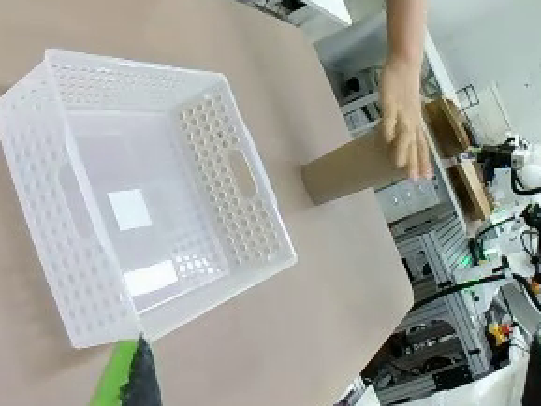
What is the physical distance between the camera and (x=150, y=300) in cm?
57.5

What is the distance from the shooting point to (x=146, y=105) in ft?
2.162

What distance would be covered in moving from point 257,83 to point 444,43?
413.1cm

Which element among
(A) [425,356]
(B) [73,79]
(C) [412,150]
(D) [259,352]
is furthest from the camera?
(A) [425,356]

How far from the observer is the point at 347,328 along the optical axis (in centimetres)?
93.0

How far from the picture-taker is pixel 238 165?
71.0cm

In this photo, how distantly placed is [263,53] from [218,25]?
13.2cm

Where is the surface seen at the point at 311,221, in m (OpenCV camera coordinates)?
(0.057, 0.027, 0.952)

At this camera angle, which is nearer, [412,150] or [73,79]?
[73,79]

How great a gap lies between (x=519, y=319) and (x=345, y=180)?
2477 mm

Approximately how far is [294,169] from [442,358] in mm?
2318

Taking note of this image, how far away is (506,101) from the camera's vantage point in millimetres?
4770

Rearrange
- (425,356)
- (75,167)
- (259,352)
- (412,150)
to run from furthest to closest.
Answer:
(425,356), (412,150), (259,352), (75,167)

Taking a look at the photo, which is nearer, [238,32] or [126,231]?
[126,231]

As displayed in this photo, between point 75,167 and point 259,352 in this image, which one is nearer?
point 75,167

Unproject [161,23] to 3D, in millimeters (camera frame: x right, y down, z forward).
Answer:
(-129, -207, 767)

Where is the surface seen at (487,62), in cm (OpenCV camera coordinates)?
(158.5, -101.8, 471.8)

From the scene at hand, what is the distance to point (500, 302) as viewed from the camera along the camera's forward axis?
3.111 meters

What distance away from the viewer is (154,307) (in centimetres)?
57.4

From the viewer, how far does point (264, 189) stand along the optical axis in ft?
2.272

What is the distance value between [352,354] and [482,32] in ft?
14.002

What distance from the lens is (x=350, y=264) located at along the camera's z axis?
1.032 metres

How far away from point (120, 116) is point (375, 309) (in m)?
0.577
